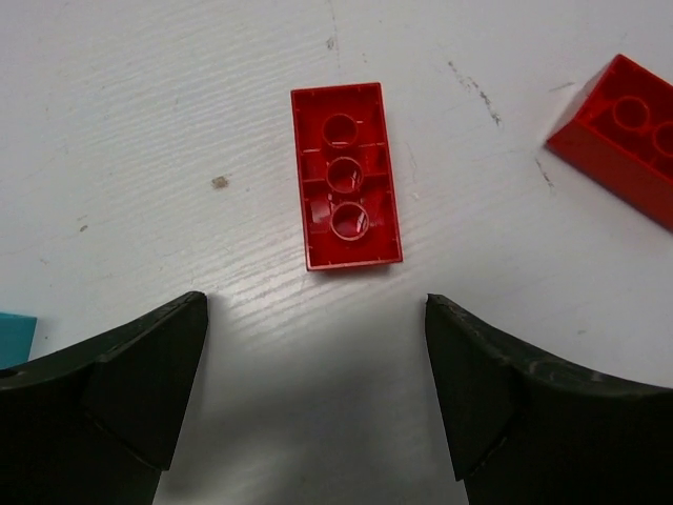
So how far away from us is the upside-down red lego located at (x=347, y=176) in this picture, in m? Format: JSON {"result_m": 0.146}
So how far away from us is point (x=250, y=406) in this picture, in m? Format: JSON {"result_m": 0.149}
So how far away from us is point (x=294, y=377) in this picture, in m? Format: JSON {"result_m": 0.151}
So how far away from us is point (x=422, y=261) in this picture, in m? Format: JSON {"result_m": 0.156}
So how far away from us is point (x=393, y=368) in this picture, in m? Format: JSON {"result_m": 0.151}
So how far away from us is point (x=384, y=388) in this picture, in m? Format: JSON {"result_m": 0.150}
